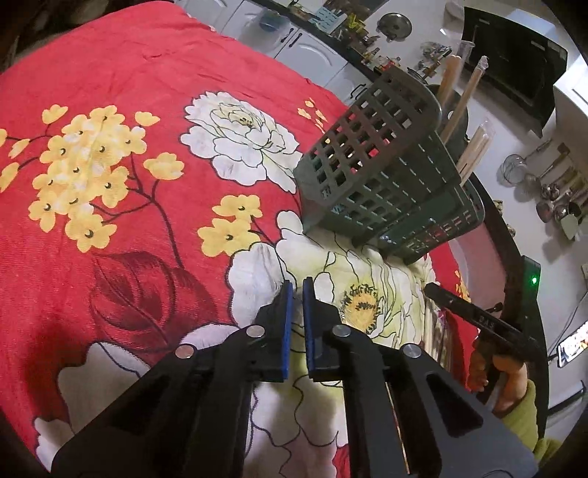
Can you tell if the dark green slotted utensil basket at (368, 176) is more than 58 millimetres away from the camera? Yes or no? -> Yes.
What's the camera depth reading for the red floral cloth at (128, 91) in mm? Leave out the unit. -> 105
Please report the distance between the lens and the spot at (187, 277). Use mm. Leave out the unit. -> 89
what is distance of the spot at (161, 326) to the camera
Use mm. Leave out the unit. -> 71
